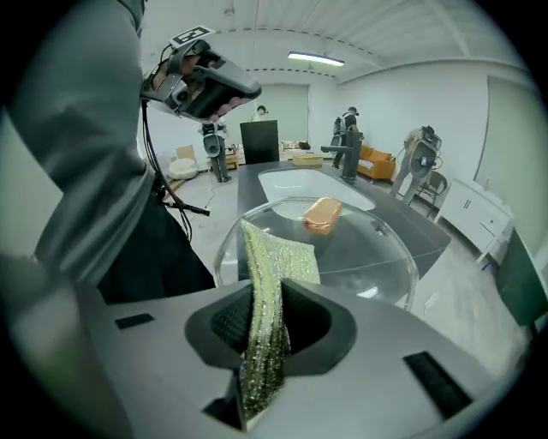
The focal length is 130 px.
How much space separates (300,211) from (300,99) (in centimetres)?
496.9

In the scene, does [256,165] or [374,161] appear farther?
[374,161]

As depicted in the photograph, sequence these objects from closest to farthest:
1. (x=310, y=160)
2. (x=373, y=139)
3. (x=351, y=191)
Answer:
(x=351, y=191) → (x=310, y=160) → (x=373, y=139)

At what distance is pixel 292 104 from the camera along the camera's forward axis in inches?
134.65

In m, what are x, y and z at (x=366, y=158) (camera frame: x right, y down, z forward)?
(2.417, -1.514, 2.751)

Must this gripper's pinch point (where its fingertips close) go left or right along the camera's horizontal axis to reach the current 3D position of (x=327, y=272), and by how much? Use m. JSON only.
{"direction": "right", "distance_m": 0.084}

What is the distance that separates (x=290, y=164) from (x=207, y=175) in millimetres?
3842

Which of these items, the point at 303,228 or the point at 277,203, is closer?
the point at 303,228

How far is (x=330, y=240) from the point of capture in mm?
218

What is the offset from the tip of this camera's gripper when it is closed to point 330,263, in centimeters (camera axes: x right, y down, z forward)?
(9.3, 1.9, 7.4)

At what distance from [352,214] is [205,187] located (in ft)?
10.503

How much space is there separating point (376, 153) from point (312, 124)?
7.847ft

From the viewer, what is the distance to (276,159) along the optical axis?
1292 mm

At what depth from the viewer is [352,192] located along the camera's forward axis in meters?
0.398

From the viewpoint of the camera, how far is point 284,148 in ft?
13.622

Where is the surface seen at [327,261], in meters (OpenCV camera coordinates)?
(0.082, 0.070, 0.184)

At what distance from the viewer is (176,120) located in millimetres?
2948

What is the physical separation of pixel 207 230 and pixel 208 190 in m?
1.443

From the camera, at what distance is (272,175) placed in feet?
2.030

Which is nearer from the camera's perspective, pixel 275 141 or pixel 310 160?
pixel 310 160

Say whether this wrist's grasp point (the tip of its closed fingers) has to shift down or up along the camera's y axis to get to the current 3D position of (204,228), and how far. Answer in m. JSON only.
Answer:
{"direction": "down", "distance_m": 0.105}

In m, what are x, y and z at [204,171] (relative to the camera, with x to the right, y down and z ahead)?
(-2.407, -1.531, 3.983)

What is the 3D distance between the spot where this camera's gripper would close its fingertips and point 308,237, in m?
0.141

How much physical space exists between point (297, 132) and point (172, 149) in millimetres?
4308

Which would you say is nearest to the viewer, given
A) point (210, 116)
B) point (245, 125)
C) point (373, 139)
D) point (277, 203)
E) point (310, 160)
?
point (210, 116)

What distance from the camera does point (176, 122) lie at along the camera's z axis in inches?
117.08

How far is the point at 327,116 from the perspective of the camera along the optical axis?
354.5 centimetres
